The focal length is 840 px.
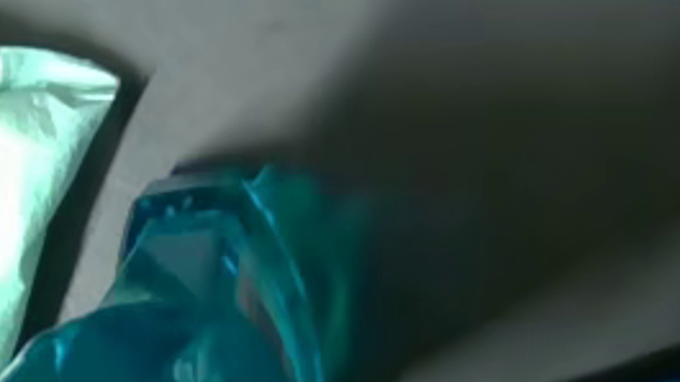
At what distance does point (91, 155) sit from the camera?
183 millimetres

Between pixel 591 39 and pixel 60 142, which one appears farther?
pixel 591 39

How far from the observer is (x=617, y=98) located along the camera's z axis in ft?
0.631

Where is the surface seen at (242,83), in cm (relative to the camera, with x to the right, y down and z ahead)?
(-2.2, -2.3, 18.4)

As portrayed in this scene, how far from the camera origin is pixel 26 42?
17.9cm

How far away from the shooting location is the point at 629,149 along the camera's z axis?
194 mm

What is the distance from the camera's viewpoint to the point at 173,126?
0.184m

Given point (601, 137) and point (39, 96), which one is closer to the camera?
point (39, 96)

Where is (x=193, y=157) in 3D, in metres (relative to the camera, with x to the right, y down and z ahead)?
(-0.033, -0.008, 0.185)

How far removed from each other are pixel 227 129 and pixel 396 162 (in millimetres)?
38

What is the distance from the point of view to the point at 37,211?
166 millimetres

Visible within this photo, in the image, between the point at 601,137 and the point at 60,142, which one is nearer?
the point at 60,142

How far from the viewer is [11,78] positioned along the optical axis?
0.541ft

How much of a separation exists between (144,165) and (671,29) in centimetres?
11.2

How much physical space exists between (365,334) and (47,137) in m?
0.084

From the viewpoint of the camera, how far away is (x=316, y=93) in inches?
7.32

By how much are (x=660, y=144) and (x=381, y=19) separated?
6.5 cm

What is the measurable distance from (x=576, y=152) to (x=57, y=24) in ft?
0.377

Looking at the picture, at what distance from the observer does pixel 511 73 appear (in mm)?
190

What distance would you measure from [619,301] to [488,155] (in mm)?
44

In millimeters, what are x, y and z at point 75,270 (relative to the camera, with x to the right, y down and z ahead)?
(-61, 18, 187)
